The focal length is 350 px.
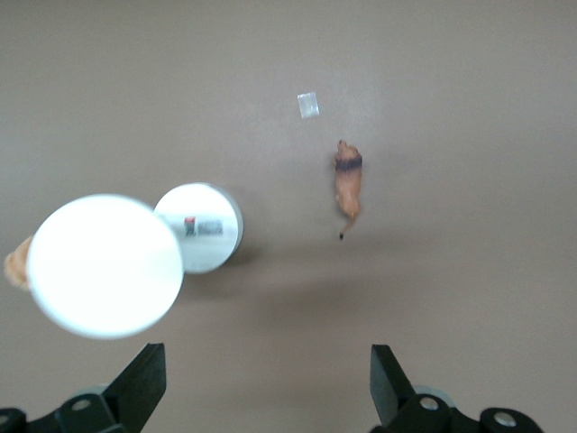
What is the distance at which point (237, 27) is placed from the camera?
45.5 cm

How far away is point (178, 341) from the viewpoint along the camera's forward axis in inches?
20.47

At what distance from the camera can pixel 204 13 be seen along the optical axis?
455 mm

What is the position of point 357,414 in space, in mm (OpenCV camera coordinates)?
(99, 292, 522)

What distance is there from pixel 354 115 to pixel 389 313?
0.279 m

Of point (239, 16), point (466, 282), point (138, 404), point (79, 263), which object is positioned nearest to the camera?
point (138, 404)

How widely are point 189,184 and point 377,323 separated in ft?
1.086

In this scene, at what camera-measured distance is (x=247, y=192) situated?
0.485 metres

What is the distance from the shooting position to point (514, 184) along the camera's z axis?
465mm

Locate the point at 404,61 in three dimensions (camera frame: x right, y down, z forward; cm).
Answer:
(14.7, -20.6, 45.1)

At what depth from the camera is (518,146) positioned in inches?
18.03

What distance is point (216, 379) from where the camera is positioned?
52.5 cm

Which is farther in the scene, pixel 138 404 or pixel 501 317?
pixel 501 317

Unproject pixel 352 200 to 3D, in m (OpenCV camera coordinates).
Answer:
(0.075, -0.024, 0.434)

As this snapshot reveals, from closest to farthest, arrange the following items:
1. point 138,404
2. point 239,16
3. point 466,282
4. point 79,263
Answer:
1. point 138,404
2. point 79,263
3. point 239,16
4. point 466,282

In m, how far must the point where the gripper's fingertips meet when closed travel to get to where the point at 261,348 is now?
0.374

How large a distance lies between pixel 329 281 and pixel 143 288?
0.276 metres

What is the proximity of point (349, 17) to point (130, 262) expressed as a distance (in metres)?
0.396

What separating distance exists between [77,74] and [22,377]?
46.8 centimetres

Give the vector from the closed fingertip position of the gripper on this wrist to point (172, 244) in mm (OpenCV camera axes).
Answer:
(-86, -42, 119)

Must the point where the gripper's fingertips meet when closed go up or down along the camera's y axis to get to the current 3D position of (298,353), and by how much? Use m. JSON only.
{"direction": "down", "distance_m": 0.133}

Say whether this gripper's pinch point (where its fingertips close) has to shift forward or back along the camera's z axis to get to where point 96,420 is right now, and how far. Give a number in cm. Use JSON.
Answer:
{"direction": "back", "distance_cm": 6.7}

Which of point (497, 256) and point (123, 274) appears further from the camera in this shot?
point (497, 256)

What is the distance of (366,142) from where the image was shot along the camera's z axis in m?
0.467

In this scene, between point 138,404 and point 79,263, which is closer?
point 138,404

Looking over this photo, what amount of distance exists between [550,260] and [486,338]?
140 mm

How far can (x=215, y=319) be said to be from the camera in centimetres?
51.2
